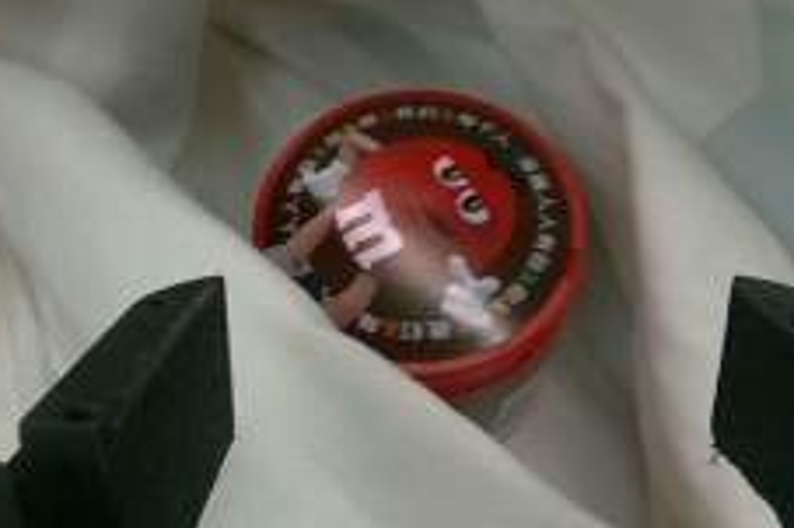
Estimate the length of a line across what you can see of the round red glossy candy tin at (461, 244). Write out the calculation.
True size ≈ 6.5 cm
Edge pixels: (297, 136), (565, 314)
Size in the image = √((565 − 297)² + (314 − 136)²) = 322 px
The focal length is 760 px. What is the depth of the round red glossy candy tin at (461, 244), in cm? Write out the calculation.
Distance = focal length × true size / size in the image = 760 × 6.5 / 322 = 15.3 cm
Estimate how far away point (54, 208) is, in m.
0.145
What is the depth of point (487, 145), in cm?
15.2
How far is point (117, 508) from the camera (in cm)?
6.5
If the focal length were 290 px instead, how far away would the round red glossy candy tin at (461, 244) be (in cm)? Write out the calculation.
Distance = focal length × true size / size in the image = 290 × 6.5 / 322 = 5.9 cm
